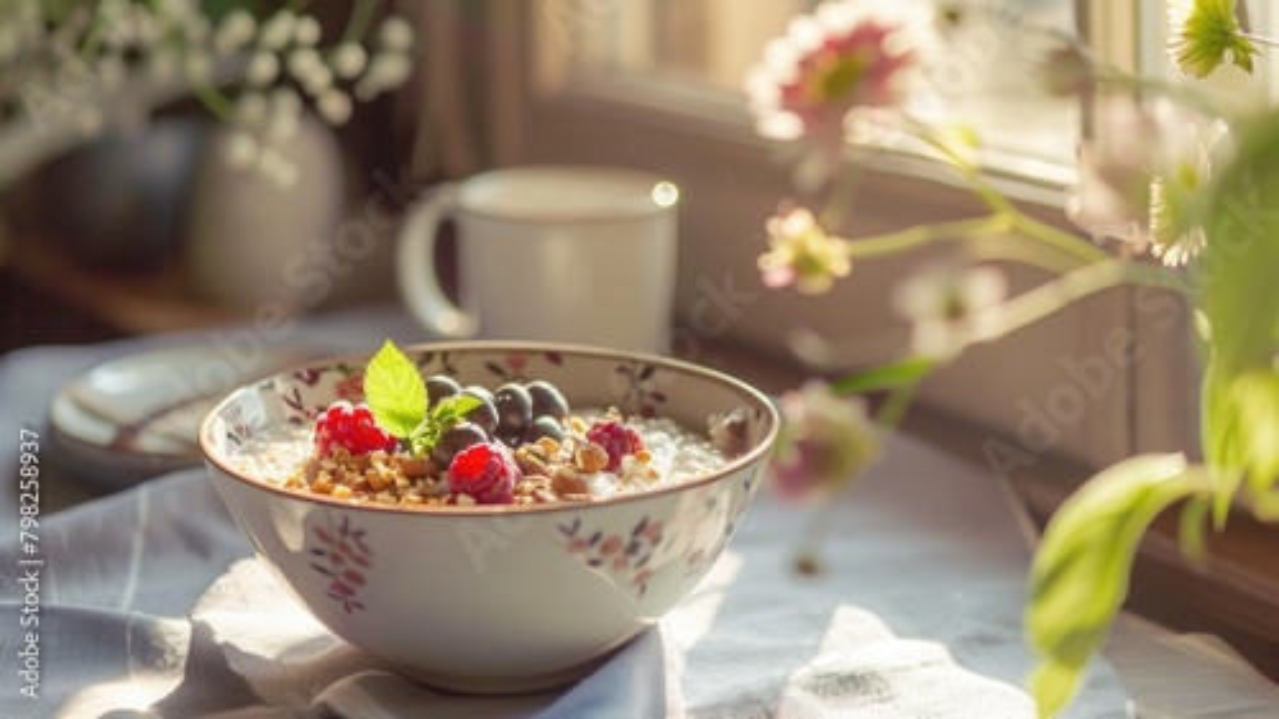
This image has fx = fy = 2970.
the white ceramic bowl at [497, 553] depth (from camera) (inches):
31.7
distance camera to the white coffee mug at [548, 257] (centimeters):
109.5
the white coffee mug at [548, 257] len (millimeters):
103
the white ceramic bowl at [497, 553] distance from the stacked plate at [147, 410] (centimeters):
32.2
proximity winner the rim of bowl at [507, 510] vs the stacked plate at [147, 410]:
rim of bowl
